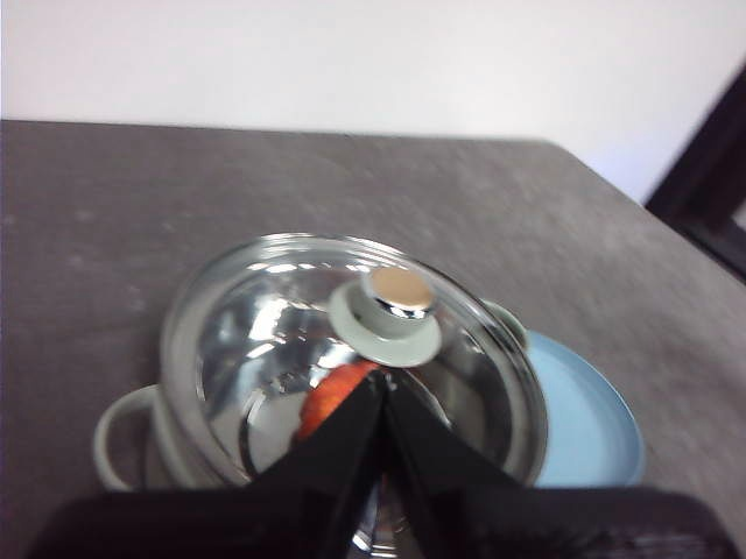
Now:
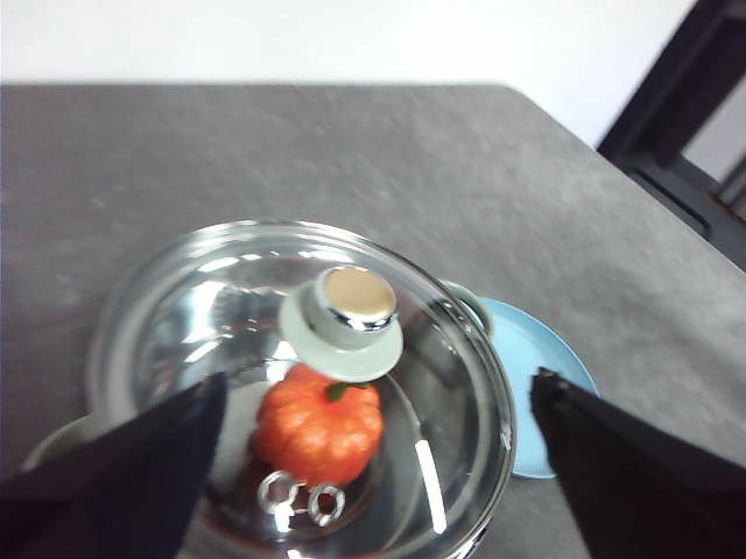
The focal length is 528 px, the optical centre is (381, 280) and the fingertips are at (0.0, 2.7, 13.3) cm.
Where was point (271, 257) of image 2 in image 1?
[322, 268]
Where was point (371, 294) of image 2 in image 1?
[412, 289]
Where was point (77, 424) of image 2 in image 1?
[143, 392]
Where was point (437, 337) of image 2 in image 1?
[471, 346]
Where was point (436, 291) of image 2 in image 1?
[472, 305]
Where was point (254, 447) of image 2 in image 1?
[297, 439]
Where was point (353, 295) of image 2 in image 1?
[396, 289]
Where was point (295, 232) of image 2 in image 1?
[345, 247]
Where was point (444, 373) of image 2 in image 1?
[477, 380]
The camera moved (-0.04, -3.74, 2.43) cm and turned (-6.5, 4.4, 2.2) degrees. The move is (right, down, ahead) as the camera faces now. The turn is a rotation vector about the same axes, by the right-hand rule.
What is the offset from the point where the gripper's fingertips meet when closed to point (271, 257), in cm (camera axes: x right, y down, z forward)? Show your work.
In image 1: (322, 268)
Lens distortion: small
With the camera's turn undone = (322, 268) rotated by (6.5, -4.4, -2.2) degrees = (278, 210)
Parallax in y = 210 - 257 = -47 px
Pixels from centre = 210 - 280 = -70 px
Depth = (focal length · move down - pixels from centre · move ahead) / parallax = (528 · (-3.74) - (-70) · 2.43) / (-47) = (-1974.72 - (-170.1)) / (-47) = -1804.62 / (-47) = 38.4 cm
Right of the camera = (x - centre x) · depth / focal length = (271 - 381) · 38.4 / 528 = -8.0 cm
Down from the camera = (y - centre y) · depth / focal length = (257 - 280) · 38.4 / 528 = -1.7 cm
Offset = (right, down, depth) - fingertips = (-8.0, -1.7, 38.4) - (0.0, 2.7, 13.3) = (-8.0, -4.4, 25.1) cm
Between the fingers? no
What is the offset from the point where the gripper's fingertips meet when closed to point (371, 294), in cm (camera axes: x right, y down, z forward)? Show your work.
In image 1: (412, 289)
Lens distortion: small
With the camera's turn undone = (412, 289) rotated by (6.5, -4.4, -2.2) degrees = (371, 229)
Parallax in y = 229 - 294 = -65 px
Pixels from centre = 229 - 280 = -51 px
Depth = (focal length · move down - pixels from centre · move ahead) / parallax = (528 · (-3.74) - (-51) · 2.43) / (-65) = (-1974.72 - (-123.93)) / (-65) = -1850.79 / (-65) = 28.5 cm
Right of the camera = (x - centre x) · depth / focal length = (371 - 381) · 28.5 / 528 = -0.5 cm
Down from the camera = (y - centre y) · depth / focal length = (294 - 280) · 28.5 / 528 = 0.8 cm
Offset = (right, down, depth) - fingertips = (-0.5, 0.8, 28.5) - (0.0, 2.7, 13.3) = (-0.5, -1.9, 15.2) cm
Between the fingers? no
